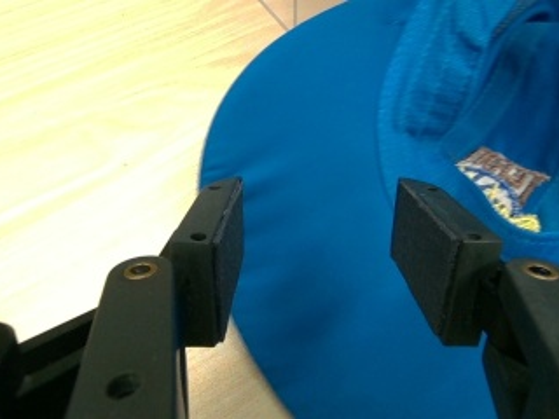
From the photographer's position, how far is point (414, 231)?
0.094 m

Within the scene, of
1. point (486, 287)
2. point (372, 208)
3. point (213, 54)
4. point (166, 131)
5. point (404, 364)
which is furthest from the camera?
point (213, 54)

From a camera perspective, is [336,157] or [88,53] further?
[88,53]

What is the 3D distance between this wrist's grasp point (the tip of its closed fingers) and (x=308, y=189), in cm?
4.1

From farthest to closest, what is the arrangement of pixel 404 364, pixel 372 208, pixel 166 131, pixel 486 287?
1. pixel 166 131
2. pixel 372 208
3. pixel 404 364
4. pixel 486 287

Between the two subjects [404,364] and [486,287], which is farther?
[404,364]

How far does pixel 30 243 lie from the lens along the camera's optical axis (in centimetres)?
14.5

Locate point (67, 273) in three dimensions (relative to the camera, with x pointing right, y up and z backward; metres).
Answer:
(-0.076, -0.023, -0.140)

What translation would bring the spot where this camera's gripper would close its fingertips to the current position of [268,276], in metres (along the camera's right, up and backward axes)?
(-0.018, -0.022, -0.023)

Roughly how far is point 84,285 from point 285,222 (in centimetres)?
7.5

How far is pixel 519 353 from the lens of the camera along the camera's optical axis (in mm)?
64

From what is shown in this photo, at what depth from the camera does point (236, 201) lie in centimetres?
9.9

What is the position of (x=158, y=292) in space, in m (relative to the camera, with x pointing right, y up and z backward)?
(-0.020, -0.014, -0.065)

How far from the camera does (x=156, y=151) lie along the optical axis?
16.3 cm

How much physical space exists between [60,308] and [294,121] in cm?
11.4

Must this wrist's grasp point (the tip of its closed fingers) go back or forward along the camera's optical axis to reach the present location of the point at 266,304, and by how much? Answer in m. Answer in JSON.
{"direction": "forward", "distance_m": 0.020}

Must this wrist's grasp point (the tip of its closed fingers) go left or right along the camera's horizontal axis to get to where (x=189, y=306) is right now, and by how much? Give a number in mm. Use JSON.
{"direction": "left", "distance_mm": 33}

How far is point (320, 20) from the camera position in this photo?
192 millimetres

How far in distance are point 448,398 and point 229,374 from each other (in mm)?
69

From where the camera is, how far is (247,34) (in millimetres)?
194

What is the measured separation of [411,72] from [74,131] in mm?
151

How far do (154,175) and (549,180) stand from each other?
16.2 cm

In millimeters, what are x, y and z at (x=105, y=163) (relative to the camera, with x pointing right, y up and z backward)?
(-72, 19, -161)

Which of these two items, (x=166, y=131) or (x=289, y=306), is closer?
(x=289, y=306)

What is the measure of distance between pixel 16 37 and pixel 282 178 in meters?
0.162

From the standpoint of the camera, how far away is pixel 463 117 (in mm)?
163

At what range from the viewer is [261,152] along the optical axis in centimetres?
15.8
